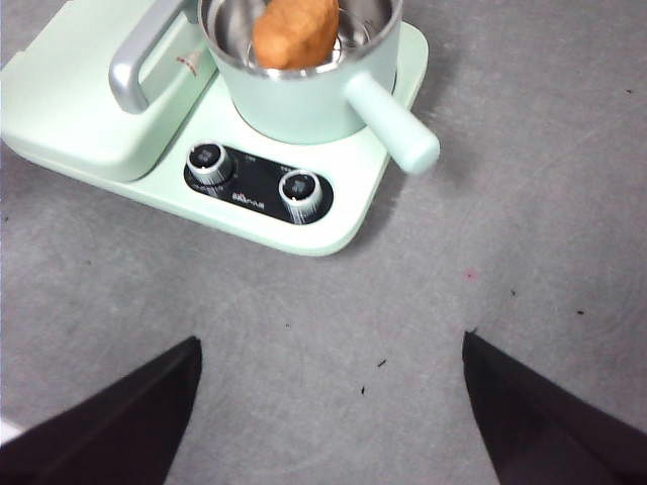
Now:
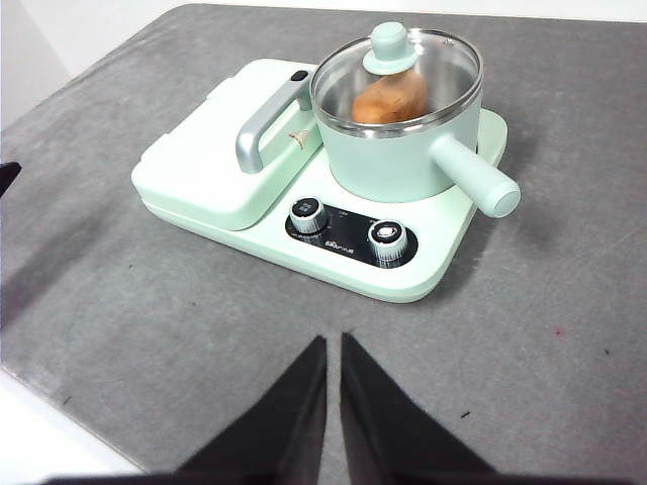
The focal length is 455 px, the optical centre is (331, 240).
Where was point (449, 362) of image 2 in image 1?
[367, 312]
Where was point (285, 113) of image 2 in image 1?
[169, 31]
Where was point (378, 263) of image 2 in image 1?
[292, 219]
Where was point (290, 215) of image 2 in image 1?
[188, 165]
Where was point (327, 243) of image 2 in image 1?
[234, 195]
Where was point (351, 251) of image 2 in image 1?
[261, 205]
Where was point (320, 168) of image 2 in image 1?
[220, 99]
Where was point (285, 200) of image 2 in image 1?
[182, 140]
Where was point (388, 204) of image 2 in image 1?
[301, 146]
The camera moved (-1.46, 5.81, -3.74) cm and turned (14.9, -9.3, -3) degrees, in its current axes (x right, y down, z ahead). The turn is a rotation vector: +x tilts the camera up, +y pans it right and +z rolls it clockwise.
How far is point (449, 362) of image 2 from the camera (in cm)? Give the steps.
Same point in image 1: (367, 312)
Lens distortion: small
Corrected for the turn = (367, 312) rotated by (-14.9, 9.3, 3) degrees = (442, 450)
Shift in y = 450 - 362 = 88 px
Pixels from centre = 450 - 240 = 210 px
Depth = (focal length × move down - pixels from centre × move ahead) / shift = (455 × 5.81 - 210 × (-3.74)) / 88 = (2643.55 - (-785.4)) / 88 = 3428.95 / 88 = 39.0 cm
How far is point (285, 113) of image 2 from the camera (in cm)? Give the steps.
Same point in image 1: (169, 31)
Lens distortion: small
Corrected for the turn = (169, 31) rotated by (-14.9, 9.3, 3) degrees = (265, 162)
Shift in y = 162 - 113 = 49 px
Pixels from centre = 162 - 240 = -78 px
Depth = (focal length × move down - pixels from centre × move ahead) / shift = (455 × 5.81 - (-78) × (-3.74)) / 49 = (2643.55 - 291.72) / 49 = 2351.83 / 49 = 48.0 cm
